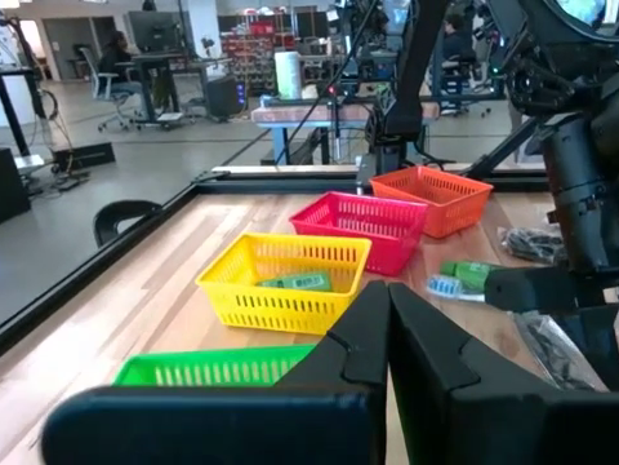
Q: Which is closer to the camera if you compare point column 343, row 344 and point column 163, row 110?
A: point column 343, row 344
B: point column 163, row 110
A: A
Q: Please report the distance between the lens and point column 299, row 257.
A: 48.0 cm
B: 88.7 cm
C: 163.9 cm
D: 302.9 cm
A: A
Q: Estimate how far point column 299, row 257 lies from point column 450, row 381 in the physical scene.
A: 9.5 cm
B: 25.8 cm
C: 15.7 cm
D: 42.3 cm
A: D
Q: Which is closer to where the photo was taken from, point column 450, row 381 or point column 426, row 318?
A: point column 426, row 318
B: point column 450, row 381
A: B
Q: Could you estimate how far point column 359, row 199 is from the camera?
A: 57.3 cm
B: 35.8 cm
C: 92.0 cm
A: A
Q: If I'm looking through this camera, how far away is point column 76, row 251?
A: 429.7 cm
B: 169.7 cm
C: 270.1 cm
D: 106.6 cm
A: C
